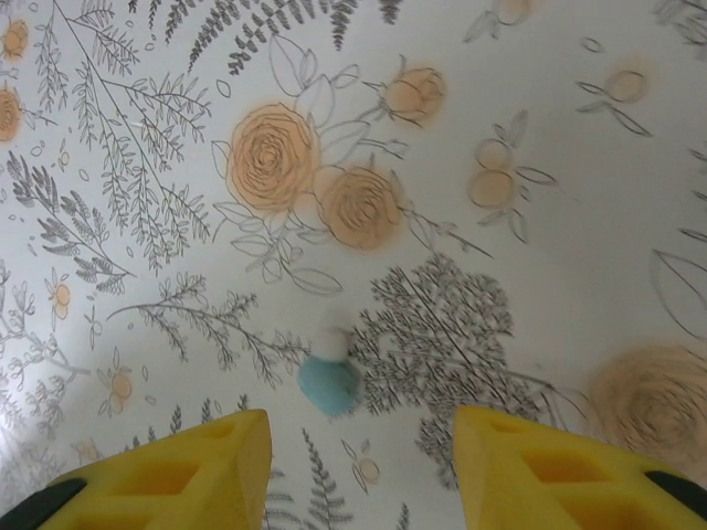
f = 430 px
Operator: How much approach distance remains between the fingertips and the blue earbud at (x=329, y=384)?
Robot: ~4 centimeters
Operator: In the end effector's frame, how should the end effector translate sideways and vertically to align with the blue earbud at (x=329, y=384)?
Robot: Left 1 centimeter, down 2 centimeters
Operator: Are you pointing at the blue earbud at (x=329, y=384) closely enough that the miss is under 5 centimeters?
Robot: Yep
